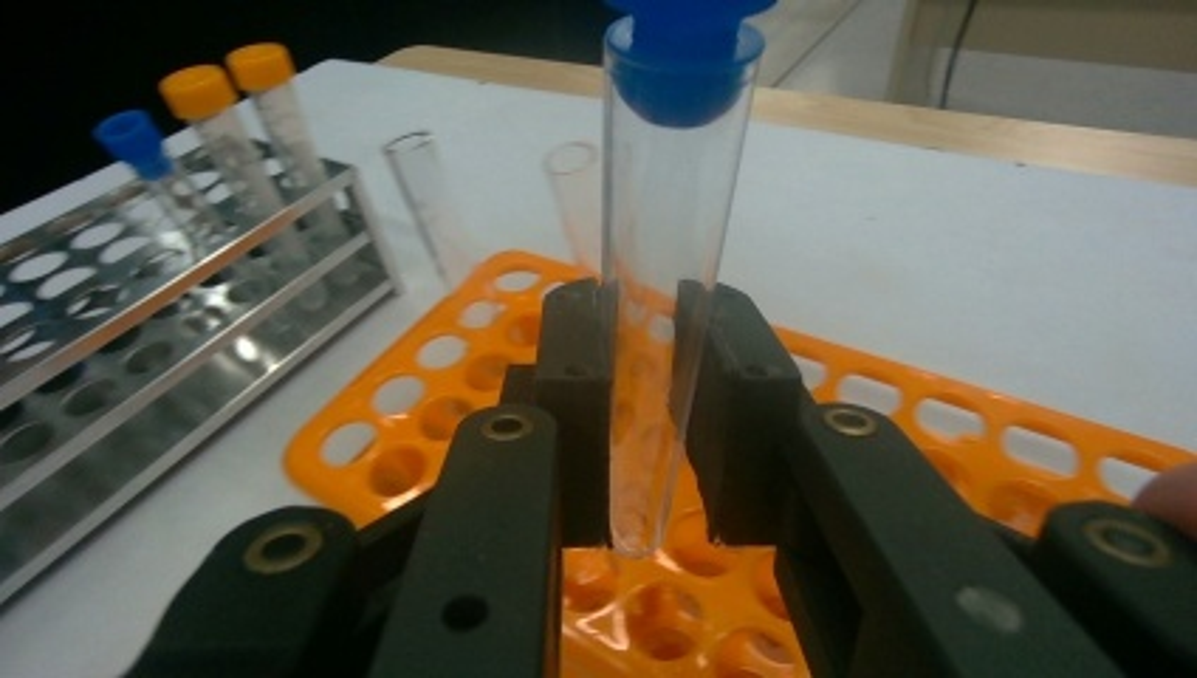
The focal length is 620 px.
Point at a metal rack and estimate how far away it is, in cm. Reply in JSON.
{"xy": [114, 411], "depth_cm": 22.3}
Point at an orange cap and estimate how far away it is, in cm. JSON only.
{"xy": [196, 88], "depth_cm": 21.5}
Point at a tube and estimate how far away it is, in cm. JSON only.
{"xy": [684, 69], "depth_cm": 5.3}
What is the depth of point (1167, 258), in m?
0.280
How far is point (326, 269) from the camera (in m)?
0.280
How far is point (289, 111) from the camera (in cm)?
24.9
